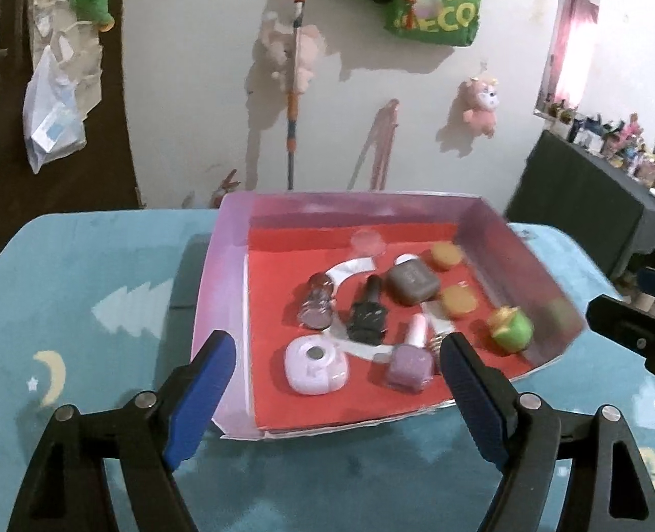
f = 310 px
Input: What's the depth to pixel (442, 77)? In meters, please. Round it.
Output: around 1.00 meters
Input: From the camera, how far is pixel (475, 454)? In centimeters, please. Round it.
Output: around 19 centimeters
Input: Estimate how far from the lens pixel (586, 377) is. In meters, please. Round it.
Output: around 0.24 meters
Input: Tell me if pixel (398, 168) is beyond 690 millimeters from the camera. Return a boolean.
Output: true
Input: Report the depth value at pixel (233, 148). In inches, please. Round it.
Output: around 45 inches
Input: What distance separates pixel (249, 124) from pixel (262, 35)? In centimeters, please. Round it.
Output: around 35 centimeters
